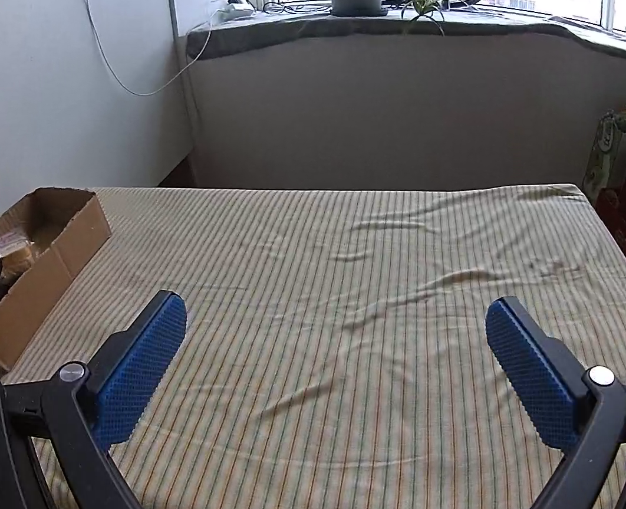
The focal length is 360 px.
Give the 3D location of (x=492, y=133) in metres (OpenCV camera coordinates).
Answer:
(0.422, -0.274, 0.743)

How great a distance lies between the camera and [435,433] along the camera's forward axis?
8.76 inches

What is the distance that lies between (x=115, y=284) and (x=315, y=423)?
26.4 centimetres

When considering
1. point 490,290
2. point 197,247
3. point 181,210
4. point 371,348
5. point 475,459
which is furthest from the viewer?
point 181,210

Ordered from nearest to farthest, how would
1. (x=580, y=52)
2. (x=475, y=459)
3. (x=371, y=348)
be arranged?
1. (x=475, y=459)
2. (x=371, y=348)
3. (x=580, y=52)

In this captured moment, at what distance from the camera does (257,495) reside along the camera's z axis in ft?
0.660

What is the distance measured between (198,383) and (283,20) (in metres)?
0.744

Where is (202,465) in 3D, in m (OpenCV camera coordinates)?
(-0.078, 0.152, 0.218)

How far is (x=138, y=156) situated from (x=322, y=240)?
1.747 feet

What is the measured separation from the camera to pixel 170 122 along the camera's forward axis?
0.800m

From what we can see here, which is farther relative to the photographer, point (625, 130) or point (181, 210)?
point (625, 130)

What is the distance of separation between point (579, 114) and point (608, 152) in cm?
12.1

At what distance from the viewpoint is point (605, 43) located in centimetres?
54.4

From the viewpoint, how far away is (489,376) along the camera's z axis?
9.78 inches

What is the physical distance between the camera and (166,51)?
0.717 m

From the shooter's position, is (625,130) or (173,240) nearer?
(173,240)

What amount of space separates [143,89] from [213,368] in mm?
660

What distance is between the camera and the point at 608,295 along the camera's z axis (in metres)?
0.271

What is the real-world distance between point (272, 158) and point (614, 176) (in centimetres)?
88.1

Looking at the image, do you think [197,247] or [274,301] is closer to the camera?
[274,301]

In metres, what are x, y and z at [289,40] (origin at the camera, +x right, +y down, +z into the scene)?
(-0.058, -0.466, 0.699)

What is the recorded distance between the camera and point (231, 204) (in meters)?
0.462

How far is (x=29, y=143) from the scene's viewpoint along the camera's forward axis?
16.37 inches
